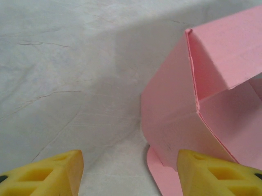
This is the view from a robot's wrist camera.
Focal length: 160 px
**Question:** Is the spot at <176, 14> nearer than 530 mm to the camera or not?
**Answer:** Yep

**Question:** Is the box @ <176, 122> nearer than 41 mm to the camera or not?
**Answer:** Nope

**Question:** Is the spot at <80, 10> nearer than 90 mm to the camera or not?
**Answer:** Nope

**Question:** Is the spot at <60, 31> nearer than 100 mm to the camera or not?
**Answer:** Nope

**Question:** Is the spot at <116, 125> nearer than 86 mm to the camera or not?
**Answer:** Nope

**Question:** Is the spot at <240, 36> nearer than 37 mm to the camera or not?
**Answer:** Nope

